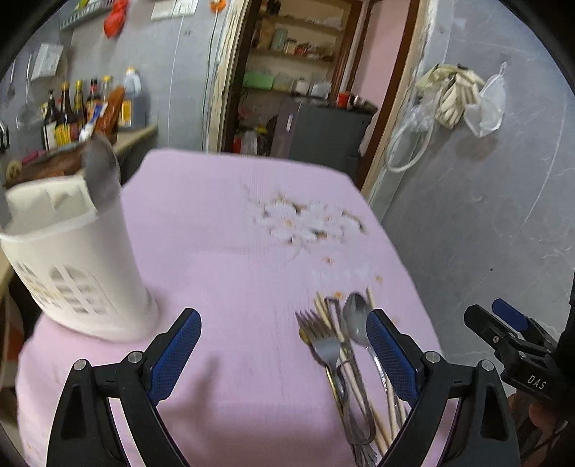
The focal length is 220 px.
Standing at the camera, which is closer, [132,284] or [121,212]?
[121,212]

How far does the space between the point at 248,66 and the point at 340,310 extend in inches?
83.88

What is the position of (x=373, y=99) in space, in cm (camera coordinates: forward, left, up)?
(114.7, -59.9, 101.4)

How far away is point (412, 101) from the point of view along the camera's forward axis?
63.9 centimetres

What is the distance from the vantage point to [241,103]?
5.193ft

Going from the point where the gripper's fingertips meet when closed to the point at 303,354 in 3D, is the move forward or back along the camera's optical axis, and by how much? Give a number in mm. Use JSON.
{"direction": "forward", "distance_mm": 55}

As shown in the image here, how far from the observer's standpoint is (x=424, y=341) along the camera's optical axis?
215 mm

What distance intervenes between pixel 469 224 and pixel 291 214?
0.617 metres

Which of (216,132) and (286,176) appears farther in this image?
(216,132)

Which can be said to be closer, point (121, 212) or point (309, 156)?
point (121, 212)

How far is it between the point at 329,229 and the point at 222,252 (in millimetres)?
172

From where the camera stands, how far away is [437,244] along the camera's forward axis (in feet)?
2.214

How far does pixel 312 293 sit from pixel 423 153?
86.6 cm

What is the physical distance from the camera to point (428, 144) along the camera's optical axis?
0.692m

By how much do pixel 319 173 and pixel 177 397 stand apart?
495 mm

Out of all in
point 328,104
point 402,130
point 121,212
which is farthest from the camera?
point 328,104

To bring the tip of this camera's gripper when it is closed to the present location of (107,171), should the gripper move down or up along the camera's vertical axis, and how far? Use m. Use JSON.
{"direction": "up", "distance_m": 0.080}

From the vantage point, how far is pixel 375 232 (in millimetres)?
367

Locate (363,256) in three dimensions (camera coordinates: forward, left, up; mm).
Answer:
(307, -115, -8)

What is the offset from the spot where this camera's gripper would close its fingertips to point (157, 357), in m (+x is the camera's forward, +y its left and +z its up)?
(-0.062, 0.049, -0.007)

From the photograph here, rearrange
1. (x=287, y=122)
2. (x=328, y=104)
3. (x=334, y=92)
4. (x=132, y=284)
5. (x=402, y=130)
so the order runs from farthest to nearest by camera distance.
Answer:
1. (x=334, y=92)
2. (x=287, y=122)
3. (x=328, y=104)
4. (x=402, y=130)
5. (x=132, y=284)

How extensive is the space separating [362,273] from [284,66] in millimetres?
2093

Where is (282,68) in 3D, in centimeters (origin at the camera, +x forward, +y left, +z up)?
(150.5, 1.7, 165.7)

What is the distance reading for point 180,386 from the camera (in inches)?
5.46

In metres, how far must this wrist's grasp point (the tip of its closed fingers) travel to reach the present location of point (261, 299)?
0.095

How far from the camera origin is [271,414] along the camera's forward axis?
13.8cm

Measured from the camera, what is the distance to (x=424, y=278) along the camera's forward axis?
2.409 feet
